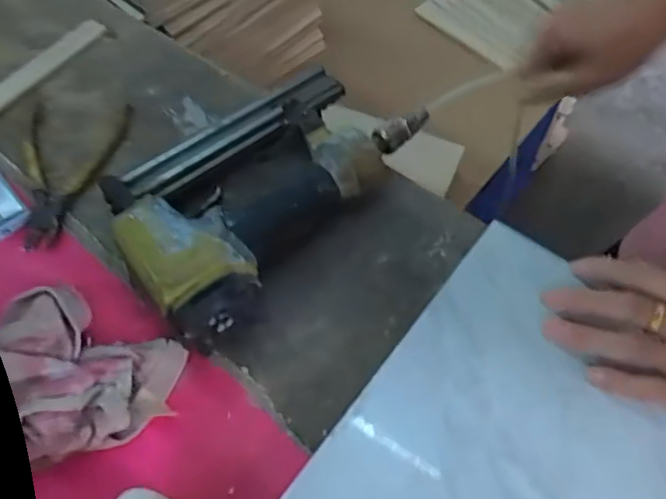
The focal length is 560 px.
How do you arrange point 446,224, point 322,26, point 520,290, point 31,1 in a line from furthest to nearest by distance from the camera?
point 322,26 > point 31,1 > point 446,224 > point 520,290

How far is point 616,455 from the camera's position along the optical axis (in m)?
0.336

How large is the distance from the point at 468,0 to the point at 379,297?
787 mm

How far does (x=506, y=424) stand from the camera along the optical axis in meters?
0.349

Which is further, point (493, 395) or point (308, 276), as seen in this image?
point (308, 276)

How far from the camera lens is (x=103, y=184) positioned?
428 mm

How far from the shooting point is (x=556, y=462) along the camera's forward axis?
0.336 m

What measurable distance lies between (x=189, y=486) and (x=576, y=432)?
238mm

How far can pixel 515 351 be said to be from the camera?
37.3cm

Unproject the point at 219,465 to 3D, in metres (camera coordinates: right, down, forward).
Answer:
(-0.070, 0.134, 0.351)

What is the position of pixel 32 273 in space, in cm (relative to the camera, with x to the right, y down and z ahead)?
(-22.0, 1.7, 41.4)

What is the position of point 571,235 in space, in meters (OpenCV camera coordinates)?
(0.528, -0.032, 1.253)

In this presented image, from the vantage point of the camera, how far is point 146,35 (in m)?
0.549

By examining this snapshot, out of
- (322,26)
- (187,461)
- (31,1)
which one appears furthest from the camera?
(322,26)

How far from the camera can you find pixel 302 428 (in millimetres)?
362

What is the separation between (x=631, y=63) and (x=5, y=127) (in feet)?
1.683

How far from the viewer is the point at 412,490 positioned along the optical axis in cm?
33.1

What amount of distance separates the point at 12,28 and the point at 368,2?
0.607 metres

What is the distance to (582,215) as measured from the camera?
1.278m

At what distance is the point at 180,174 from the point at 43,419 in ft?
0.629

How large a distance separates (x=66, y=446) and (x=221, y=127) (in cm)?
25.5

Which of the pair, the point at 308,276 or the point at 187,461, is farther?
the point at 308,276

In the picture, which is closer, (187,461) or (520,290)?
(187,461)
